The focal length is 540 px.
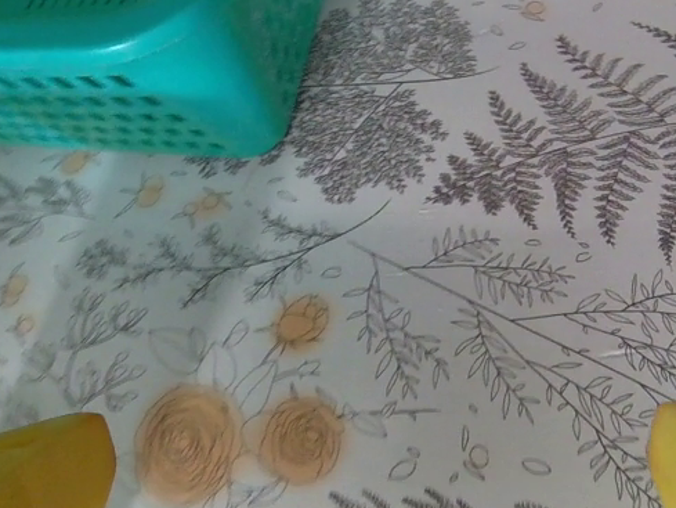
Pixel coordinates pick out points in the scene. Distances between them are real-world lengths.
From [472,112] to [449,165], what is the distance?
2.5cm

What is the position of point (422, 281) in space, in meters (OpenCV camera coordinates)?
(0.029, 0.010, 0.187)

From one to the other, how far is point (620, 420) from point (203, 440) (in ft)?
0.435

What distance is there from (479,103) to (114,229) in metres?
0.159

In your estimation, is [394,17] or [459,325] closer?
[459,325]

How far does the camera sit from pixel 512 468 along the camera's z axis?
15.7cm

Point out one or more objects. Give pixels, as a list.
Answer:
- mesh basket (129, 58)

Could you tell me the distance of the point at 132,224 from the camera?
0.229m

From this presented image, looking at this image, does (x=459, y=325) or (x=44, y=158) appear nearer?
(x=459, y=325)

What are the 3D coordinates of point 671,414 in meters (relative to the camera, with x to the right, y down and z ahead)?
(0.054, 0.026, 0.085)

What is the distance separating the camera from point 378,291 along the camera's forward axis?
0.622 ft

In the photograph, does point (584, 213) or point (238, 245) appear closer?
point (584, 213)

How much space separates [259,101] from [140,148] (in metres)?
0.071

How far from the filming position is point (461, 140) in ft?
0.670

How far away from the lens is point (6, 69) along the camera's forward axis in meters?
0.127

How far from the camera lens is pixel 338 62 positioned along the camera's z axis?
235 millimetres

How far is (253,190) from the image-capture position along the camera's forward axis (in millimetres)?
220

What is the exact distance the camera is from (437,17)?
231 millimetres
